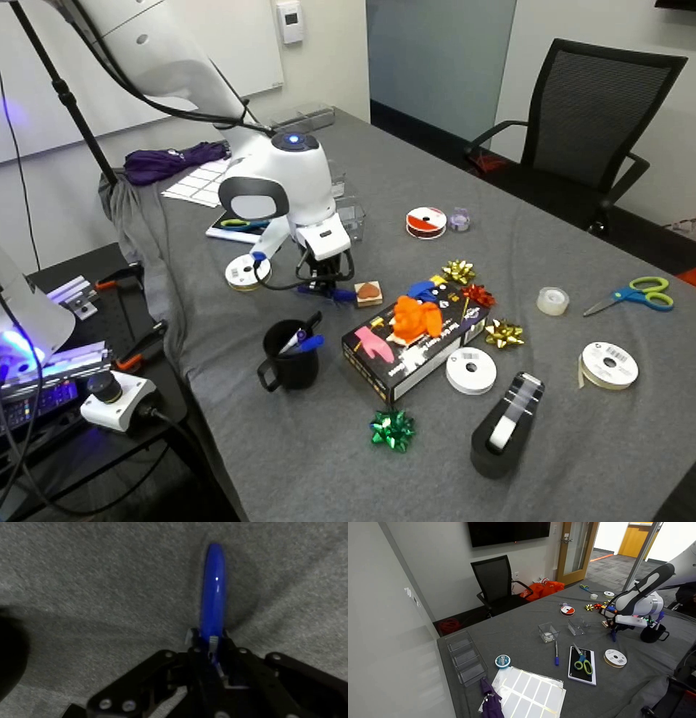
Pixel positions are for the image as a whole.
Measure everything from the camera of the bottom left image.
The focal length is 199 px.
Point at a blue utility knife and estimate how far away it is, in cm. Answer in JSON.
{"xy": [214, 590], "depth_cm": 13.6}
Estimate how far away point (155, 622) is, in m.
0.173
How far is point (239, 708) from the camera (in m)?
0.083
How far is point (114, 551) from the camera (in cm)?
14.8
